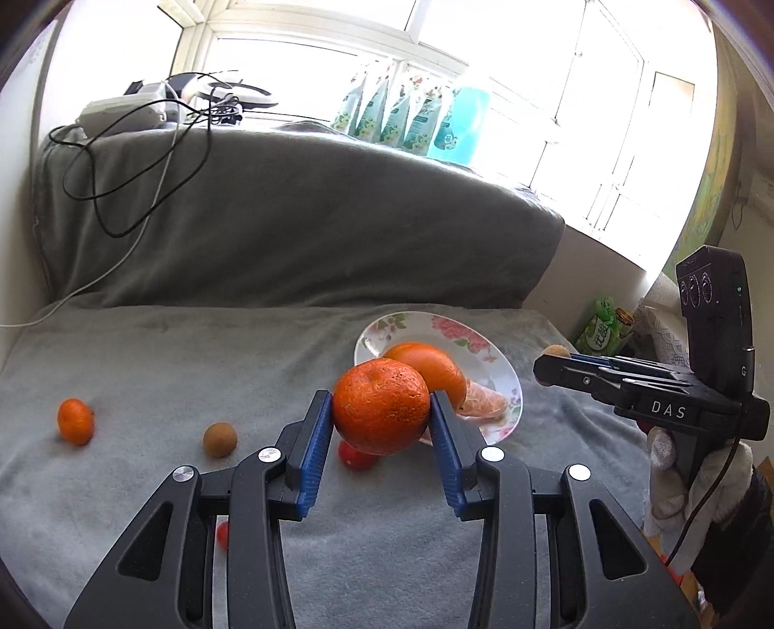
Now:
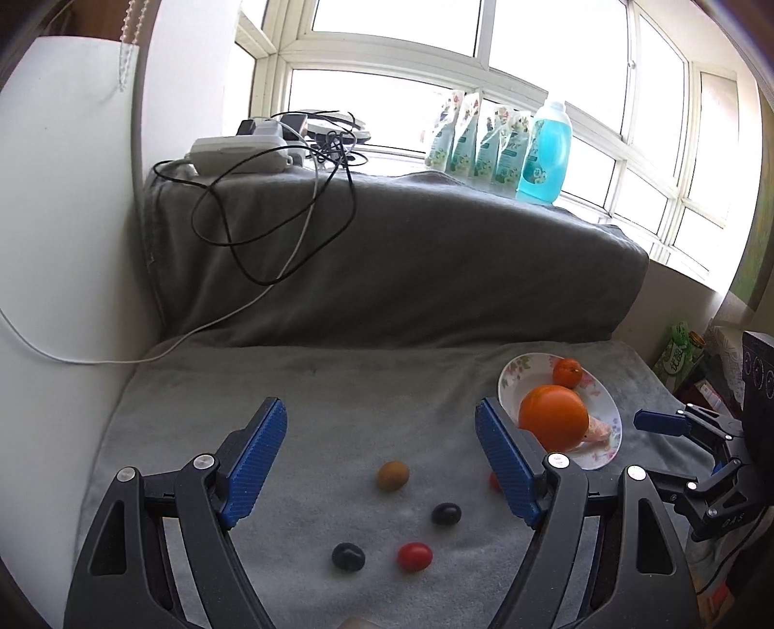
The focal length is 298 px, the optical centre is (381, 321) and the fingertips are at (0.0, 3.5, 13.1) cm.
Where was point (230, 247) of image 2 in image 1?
[93, 202]
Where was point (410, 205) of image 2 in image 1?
[267, 149]
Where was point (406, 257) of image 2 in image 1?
[263, 205]
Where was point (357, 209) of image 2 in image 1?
[210, 155]
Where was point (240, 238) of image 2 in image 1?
[101, 192]
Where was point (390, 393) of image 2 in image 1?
[237, 351]
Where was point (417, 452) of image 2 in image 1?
[254, 416]
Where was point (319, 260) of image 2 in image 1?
[175, 211]
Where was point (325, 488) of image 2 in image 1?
[153, 450]
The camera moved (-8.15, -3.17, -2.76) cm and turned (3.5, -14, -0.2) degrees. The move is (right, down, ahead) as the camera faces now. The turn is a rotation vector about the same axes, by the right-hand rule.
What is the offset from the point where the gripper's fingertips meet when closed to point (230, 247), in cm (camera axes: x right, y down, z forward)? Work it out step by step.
Same point in image 1: (93, 202)
Lens distortion: too large to triangulate
Depth by eye ≈ 26.9 cm
Right of the camera ≈ -15.3 cm
Down from the camera ≈ -7.5 cm
From the fingertips = (right, down, depth) − fingertips = (-15.3, -7.5, 26.9) − (0.0, 3.5, 13.1) = (-15.3, -11.0, 13.8) cm
Would the fingertips close on that exact spot? no
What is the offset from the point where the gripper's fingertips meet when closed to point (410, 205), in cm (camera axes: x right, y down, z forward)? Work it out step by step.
Same point in image 1: (267, 149)
Lens distortion: too large to triangulate
Depth by eye ≈ 30.6 cm
Right of the camera ≈ 3.2 cm
Down from the camera ≈ -12.6 cm
From the fingertips = (right, down, depth) − fingertips = (3.2, -12.6, 30.6) − (0.0, 3.5, 13.1) = (3.2, -16.1, 17.5) cm
Would the fingertips close on that exact spot? no
